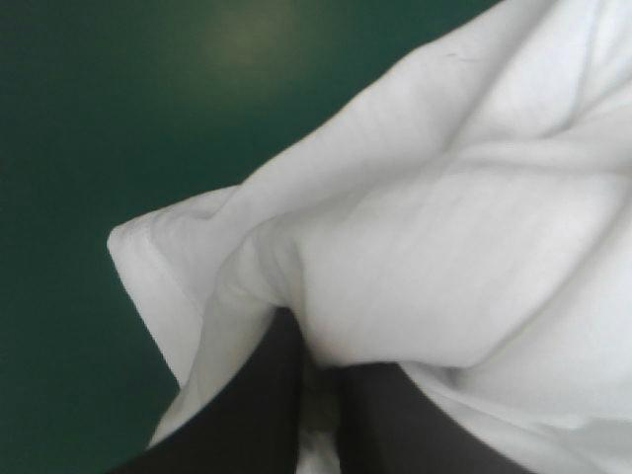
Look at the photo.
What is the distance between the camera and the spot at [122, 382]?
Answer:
17.5 cm
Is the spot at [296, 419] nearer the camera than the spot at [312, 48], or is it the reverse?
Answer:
the spot at [296, 419]
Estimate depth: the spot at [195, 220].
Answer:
15.4 cm
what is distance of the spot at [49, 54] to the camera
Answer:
17.8 cm
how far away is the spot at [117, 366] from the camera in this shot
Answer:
17.6 cm
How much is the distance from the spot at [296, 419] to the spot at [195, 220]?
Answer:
8.1 cm
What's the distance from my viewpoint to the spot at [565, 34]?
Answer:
12.8 cm
